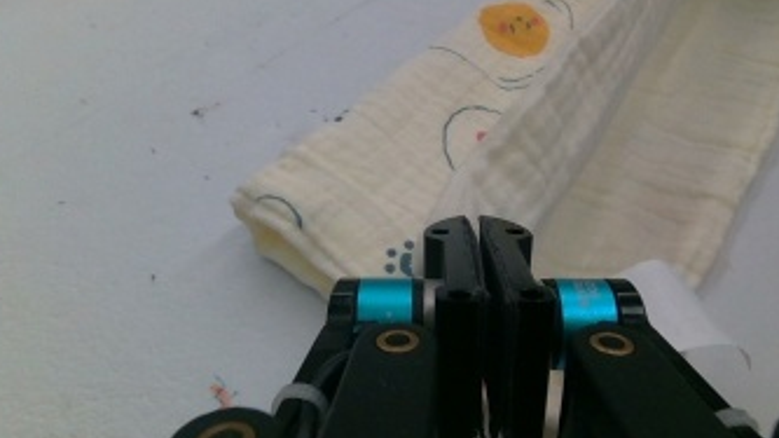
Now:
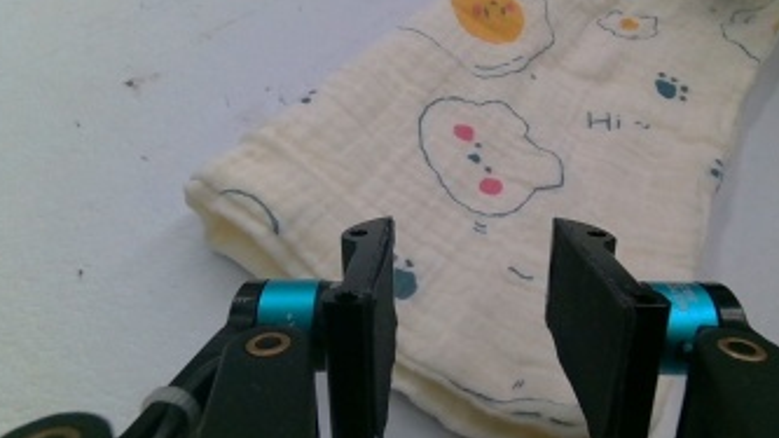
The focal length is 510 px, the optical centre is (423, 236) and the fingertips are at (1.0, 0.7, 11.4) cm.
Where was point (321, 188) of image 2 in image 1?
[344, 188]
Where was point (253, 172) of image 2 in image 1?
[283, 179]
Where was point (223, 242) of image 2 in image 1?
[269, 248]
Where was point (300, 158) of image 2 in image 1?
[328, 166]
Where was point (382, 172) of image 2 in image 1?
[405, 174]
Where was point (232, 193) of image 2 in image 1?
[265, 199]
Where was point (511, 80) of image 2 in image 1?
[533, 90]
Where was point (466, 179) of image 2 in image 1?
[486, 179]
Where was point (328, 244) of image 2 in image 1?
[347, 234]
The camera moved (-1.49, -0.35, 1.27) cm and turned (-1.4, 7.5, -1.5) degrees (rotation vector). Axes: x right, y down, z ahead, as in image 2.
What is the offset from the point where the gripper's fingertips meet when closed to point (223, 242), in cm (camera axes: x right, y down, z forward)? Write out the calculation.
Same point in image 1: (269, 248)
Lens distortion: small
Without the rotation = (269, 248) rotated by (1.4, -7.5, 1.5) degrees = (193, 231)
Parallax in x = 193 - 223 = -30 px
Pixels from centre = 193 - 423 = -230 px
Depth = (focal length · move right - pixels from centre · move ahead) / parallax = (510 · (-1.49) - (-230) · 1.27) / (-30) = (-759.9 - (-292.1)) / (-30) = -467.8 / (-30) = 15.6 cm
Right of the camera = (x - centre x) · depth / focal length = (223 - 423) · 15.6 / 510 = -6.1 cm
Down from the camera = (y - centre y) · depth / focal length = (242 - 236) · 15.6 / 510 = 0.2 cm
Offset = (right, down, depth) - fingertips = (-6.1, 0.2, 15.6) - (1.0, 0.7, 11.4) = (-7.1, -0.5, 4.2) cm
If I closed now, would that point be between the fingertips? no
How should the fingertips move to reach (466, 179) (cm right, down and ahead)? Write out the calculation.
Same point in image 1: (486, 179)
Lens distortion: small
Without the rotation = (486, 179) rotated by (1.4, -7.5, 1.5) degrees = (421, 168)
Parallax in x = 421 - 466 = -45 px
Pixels from centre = 421 - 423 = -2 px
Depth = (focal length · move right - pixels from centre · move ahead) / parallax = (510 · (-1.49) - (-2) · 1.27) / (-45) = (-759.9 - (-2.54)) / (-45) = -757.36 / (-45) = 16.8 cm
Right of the camera = (x - centre x) · depth / focal length = (466 - 423) · 16.8 / 510 = 1.4 cm
Down from the camera = (y - centre y) · depth / focal length = (179 - 236) · 16.8 / 510 = -1.9 cm
Offset = (right, down, depth) - fingertips = (1.4, -1.9, 16.8) - (1.0, 0.7, 11.4) = (0.4, -2.6, 5.4) cm
If I closed now, would that point be between the fingertips? no
